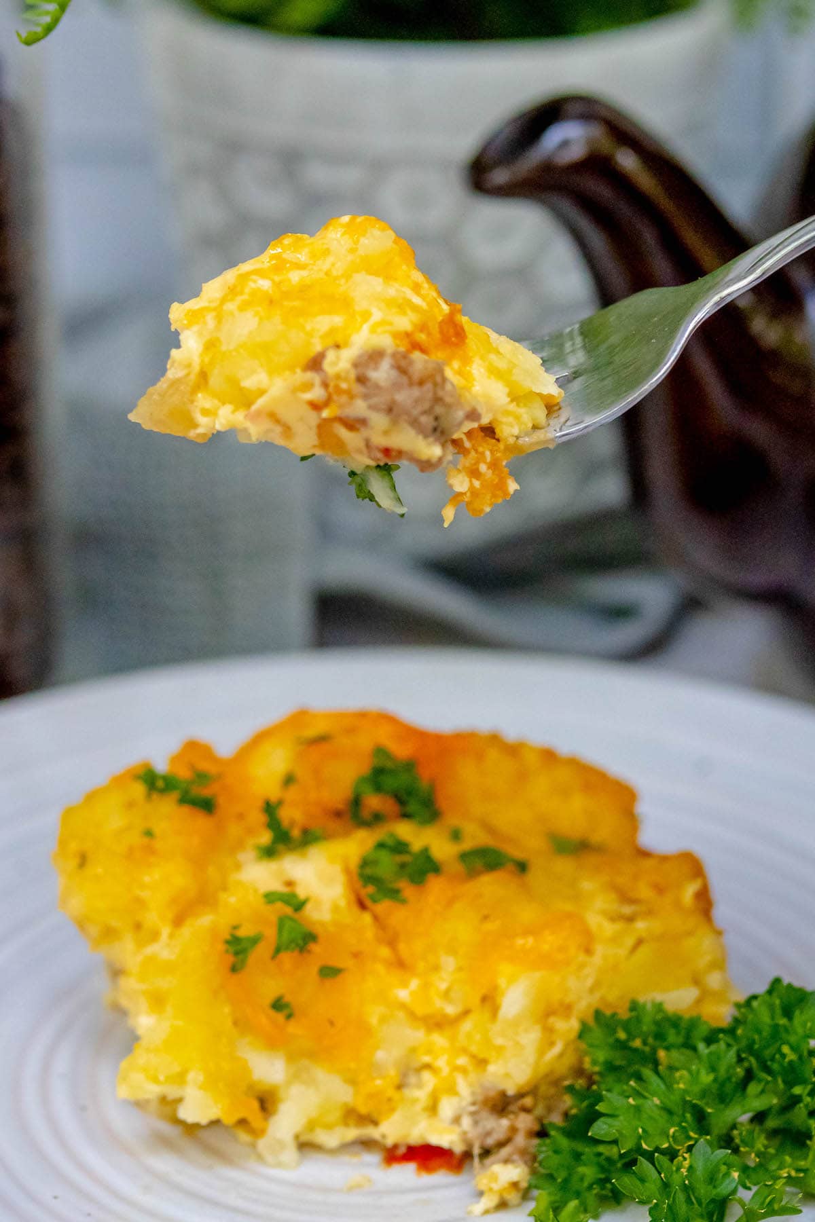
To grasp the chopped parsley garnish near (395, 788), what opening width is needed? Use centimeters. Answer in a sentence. For the chopped parsley garnish near (395, 788), the width is 1.2 centimeters.
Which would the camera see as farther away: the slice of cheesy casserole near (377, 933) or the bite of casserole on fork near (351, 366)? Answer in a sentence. For the slice of cheesy casserole near (377, 933) versus the bite of casserole on fork near (351, 366), the deeper object is the slice of cheesy casserole.
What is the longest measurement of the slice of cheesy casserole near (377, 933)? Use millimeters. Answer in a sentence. In real life, the slice of cheesy casserole near (377, 933) is about 86 millimeters long.
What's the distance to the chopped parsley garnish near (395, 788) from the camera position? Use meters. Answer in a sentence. The chopped parsley garnish near (395, 788) appears at a camera distance of 0.339 meters.
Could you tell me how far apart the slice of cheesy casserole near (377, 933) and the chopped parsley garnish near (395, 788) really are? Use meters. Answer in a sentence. A straight line from the slice of cheesy casserole near (377, 933) to the chopped parsley garnish near (395, 788) would be 0.028 meters long.
